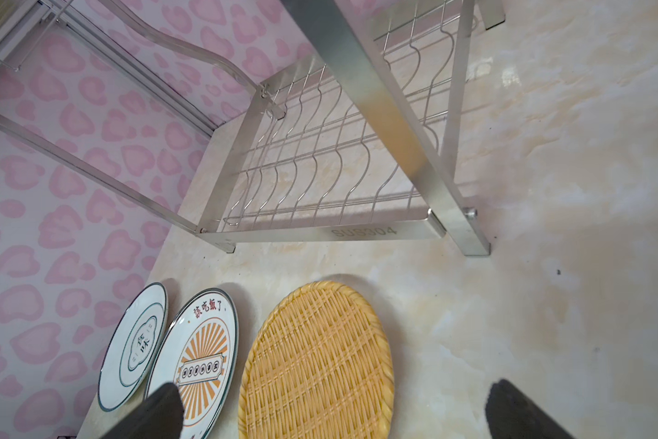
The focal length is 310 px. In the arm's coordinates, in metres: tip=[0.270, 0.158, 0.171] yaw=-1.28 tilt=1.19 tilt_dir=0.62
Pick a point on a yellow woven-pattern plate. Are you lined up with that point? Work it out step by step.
Yellow woven-pattern plate: at (314, 414)
Where the gripper would land if lowered straight down: (490, 432)
Gap right in the picture ≈ -0.143 m
Gap up in the picture ≈ 0.015 m
Picture right, in the arm's axes = (cos(yaw), sin(yaw)) = (cos(-1.28), sin(-1.28)) = (0.287, -0.958)
Picture up, in the arm's axes = (-sin(yaw), cos(yaw)) = (0.958, 0.287)
Move = gap right × picture right + gap up × picture up = -0.143 × (0.287, -0.958) + 0.015 × (0.958, 0.287) = (-0.027, 0.141) m
Goal = tip + move = (0.270, 0.158) + (-0.027, 0.141) = (0.243, 0.299) m
Length of the move = √((-0.027)² + 0.141²) = 0.144 m
Lined up (within 0.02 m)? 0.144 ≥ 0.02, so no
